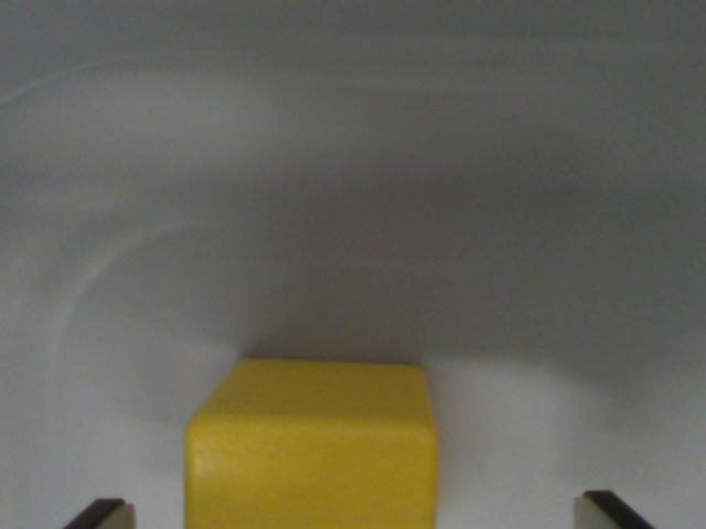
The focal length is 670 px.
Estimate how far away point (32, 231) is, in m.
0.160
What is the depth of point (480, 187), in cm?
15.5
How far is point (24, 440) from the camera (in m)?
0.167
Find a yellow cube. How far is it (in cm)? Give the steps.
Pixel: (312, 445)
Opposite edges: (186, 444), (436, 444)
Span in pixels = 436 − 186 = 250 px
Real span ≈ 4.5 cm
Distance from the camera = focal length × real span / span in pixels = 670 × 4.5 / 250 = 12.1 cm
